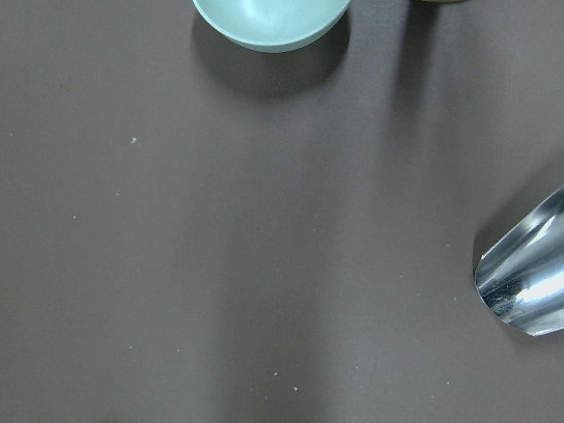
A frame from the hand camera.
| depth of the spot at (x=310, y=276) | 15 inches |
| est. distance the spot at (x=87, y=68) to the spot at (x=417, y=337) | 14 inches |
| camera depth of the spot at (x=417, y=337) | 15 inches |
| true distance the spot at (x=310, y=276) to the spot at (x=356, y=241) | 2 inches |
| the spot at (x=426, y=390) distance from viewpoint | 15 inches |
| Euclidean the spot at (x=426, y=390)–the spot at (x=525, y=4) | 13 inches |
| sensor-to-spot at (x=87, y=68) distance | 17 inches |
